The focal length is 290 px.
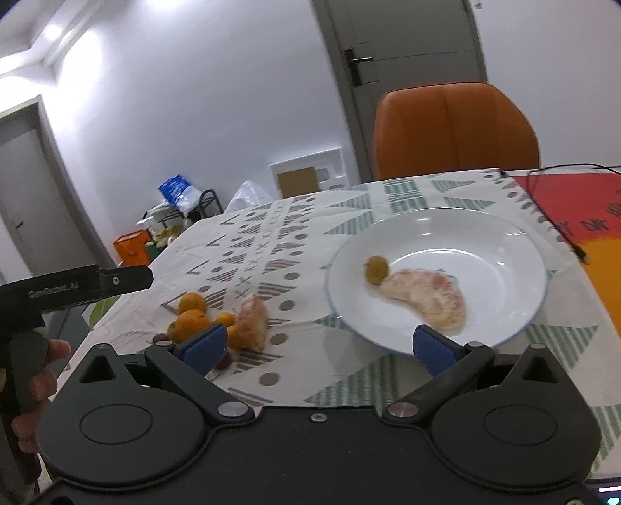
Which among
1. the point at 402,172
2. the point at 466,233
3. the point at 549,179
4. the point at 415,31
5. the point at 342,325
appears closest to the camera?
the point at 342,325

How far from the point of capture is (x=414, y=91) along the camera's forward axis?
0.669m

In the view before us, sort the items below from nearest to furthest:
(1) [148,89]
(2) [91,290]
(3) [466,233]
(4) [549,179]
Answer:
(2) [91,290]
(3) [466,233]
(4) [549,179]
(1) [148,89]

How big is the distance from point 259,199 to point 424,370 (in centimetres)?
162.5

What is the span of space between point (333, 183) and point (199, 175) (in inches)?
37.49

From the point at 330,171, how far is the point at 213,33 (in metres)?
1.189

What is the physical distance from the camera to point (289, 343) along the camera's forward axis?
0.264m

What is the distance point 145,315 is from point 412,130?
0.704 meters

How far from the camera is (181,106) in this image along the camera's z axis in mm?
1596

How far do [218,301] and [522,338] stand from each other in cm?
33.1

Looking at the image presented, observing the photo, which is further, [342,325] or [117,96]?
[117,96]

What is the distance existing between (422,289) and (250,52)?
5.708 feet

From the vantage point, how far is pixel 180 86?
59.67 inches

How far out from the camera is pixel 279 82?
146.7cm

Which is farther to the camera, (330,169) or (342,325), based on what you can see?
(330,169)

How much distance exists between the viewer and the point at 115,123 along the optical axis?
66.31 inches

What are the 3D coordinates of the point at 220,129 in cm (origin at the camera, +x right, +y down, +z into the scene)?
(-64.0, -82.3, 167.1)

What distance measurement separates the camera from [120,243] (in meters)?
2.188

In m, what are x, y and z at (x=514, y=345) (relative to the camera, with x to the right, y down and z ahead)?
(0.158, 0.072, 0.187)

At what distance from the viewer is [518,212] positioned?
321mm

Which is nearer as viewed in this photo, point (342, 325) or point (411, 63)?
point (342, 325)

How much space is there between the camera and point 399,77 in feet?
4.413

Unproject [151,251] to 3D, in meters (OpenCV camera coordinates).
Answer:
(-1.385, -0.041, 2.105)
